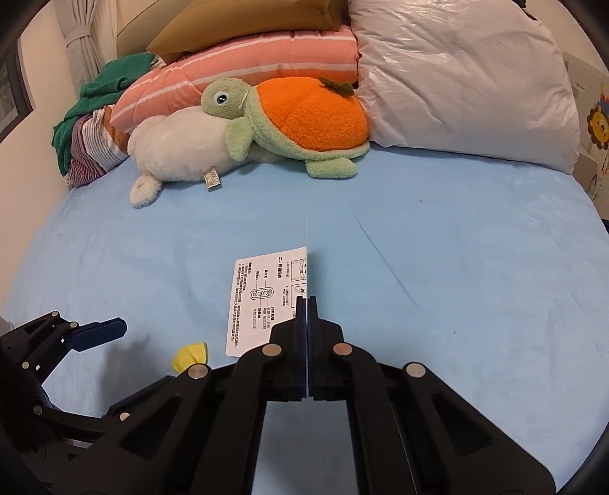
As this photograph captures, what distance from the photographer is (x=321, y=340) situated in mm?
89

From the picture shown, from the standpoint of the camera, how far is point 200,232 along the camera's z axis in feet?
0.801

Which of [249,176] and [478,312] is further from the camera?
[249,176]

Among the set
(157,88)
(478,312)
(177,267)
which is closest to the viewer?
(478,312)

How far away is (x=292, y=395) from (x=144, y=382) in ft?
0.548

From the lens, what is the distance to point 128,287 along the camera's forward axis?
0.689ft

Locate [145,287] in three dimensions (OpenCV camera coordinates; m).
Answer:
(-0.169, 0.045, 0.207)

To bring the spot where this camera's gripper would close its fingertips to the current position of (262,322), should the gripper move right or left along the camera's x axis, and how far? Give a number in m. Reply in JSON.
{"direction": "left", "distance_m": 0.031}

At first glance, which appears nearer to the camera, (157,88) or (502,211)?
(502,211)

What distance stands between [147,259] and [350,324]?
0.760 ft

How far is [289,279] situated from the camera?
17.8 centimetres

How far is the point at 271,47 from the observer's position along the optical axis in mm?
262

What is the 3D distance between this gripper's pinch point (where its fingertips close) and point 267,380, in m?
0.062

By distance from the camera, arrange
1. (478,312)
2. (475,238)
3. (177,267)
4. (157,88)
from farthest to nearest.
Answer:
1. (157,88)
2. (177,267)
3. (475,238)
4. (478,312)

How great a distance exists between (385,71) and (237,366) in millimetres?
327

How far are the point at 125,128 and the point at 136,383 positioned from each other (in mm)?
573

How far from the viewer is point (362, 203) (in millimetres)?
234

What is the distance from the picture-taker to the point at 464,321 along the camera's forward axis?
14.2 cm

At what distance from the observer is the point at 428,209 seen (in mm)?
216

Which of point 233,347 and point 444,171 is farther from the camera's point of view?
point 444,171

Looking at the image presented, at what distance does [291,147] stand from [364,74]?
14.8 centimetres

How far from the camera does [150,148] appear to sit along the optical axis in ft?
0.924

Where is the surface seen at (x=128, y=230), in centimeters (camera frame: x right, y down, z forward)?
(-25.9, -2.0, 27.7)

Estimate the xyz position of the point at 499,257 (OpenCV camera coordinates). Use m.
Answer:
(0.187, 0.012, 0.166)

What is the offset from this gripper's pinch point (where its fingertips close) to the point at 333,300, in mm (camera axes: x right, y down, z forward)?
(21, 5, 45)

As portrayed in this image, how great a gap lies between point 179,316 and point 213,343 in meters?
0.046

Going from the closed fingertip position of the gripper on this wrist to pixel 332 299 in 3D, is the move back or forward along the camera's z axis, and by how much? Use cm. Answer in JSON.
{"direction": "forward", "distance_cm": 4.5}
